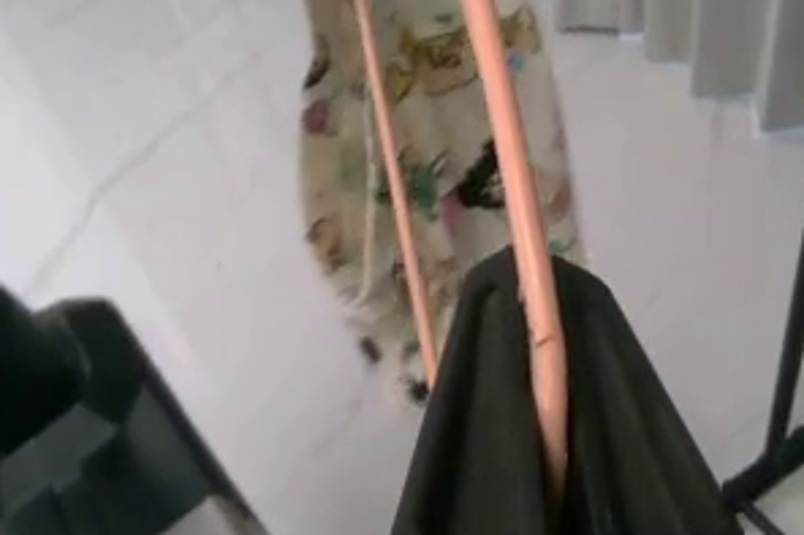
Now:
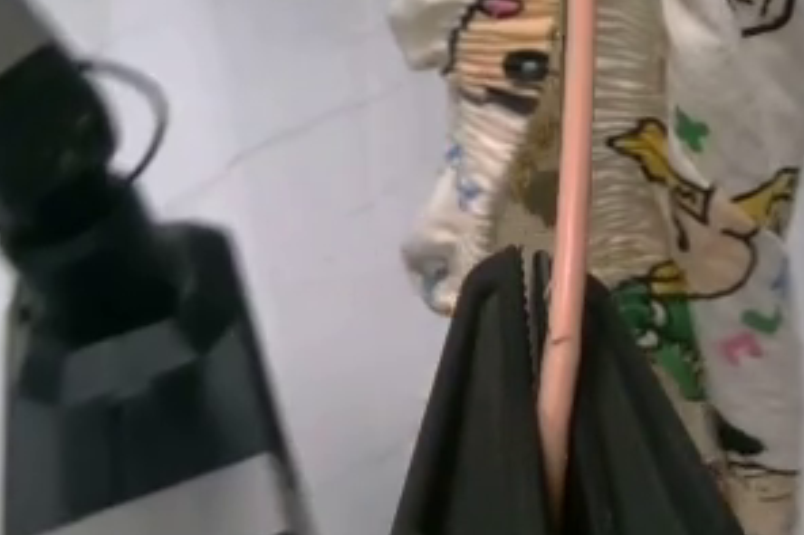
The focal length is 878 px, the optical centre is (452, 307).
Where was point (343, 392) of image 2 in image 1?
[272, 393]
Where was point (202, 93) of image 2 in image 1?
[36, 144]
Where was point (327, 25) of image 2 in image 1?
[139, 38]
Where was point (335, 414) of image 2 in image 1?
[271, 416]
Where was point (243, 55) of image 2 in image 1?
[64, 94]
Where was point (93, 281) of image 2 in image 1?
out of view
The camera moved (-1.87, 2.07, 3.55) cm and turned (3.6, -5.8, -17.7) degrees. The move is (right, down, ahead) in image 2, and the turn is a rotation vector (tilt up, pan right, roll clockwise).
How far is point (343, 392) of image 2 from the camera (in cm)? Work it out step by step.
In image 1: (272, 393)
Lens distortion: small
Without the rotation = (272, 393) rotated by (-3.6, 5.8, 17.7) degrees = (335, 401)
Parallax in y = 401 - 392 = 9 px, too small to triangulate
Depth by eye ≈ 142.5 cm
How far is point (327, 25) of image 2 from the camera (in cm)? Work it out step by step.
In image 1: (139, 38)
Lens distortion: small
Without the rotation = (139, 38) rotated by (-3.6, 5.8, 17.7) degrees = (323, 37)
Parallax in y = 37 - 25 = 12 px
Pixels from centre = 37 - 307 = -270 px
Depth = (focal length × move down - pixels from centre × move ahead) / parallax = (878 × 2.07 - (-270) × 3.55) / 12 = (1817.46 - (-958.5)) / 12 = 2775.96 / 12 = 231.3 cm
